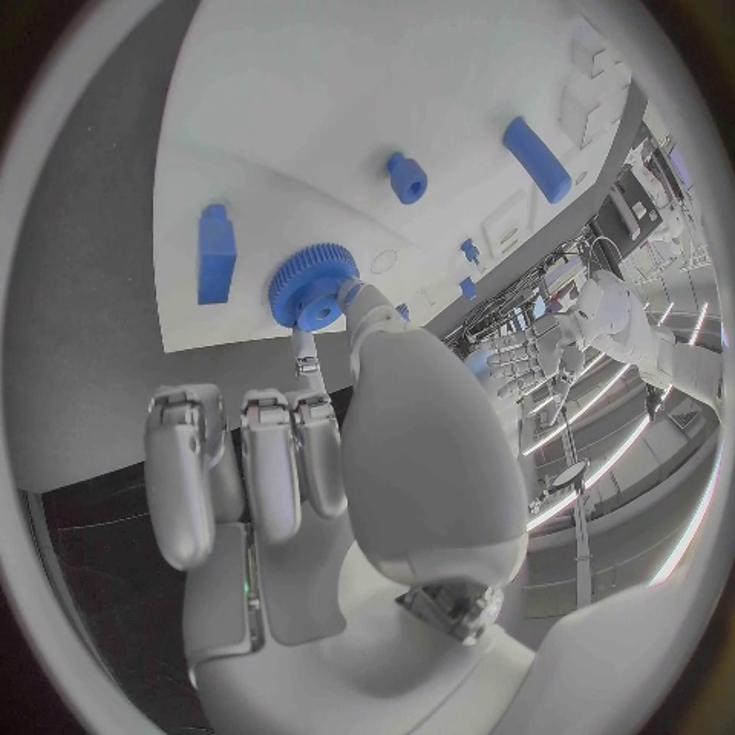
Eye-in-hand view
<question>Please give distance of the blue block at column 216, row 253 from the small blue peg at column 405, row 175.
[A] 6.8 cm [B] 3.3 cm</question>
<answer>A</answer>
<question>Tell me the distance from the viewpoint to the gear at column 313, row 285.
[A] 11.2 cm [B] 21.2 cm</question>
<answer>A</answer>
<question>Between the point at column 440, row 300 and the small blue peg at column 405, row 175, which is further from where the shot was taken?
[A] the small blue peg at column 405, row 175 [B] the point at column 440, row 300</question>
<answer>B</answer>
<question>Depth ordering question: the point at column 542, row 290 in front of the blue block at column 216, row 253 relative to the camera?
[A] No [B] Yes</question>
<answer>A</answer>
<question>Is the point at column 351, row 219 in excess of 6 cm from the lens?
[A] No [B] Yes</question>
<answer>B</answer>
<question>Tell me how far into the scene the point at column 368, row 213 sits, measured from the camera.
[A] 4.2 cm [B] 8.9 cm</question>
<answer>B</answer>
